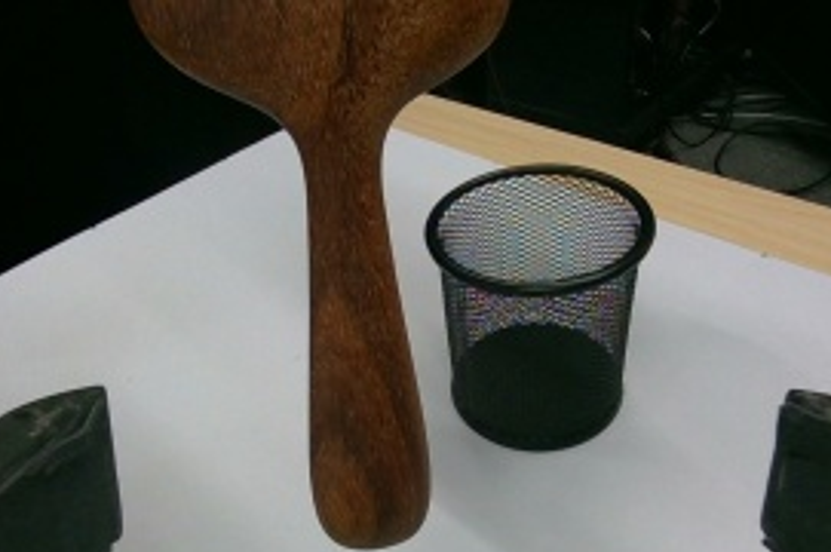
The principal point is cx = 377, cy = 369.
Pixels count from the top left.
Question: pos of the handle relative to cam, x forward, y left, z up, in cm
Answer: (15.6, 0.2, -2.2)

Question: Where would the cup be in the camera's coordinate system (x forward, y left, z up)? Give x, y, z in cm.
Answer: (31.0, -7.6, 6.3)

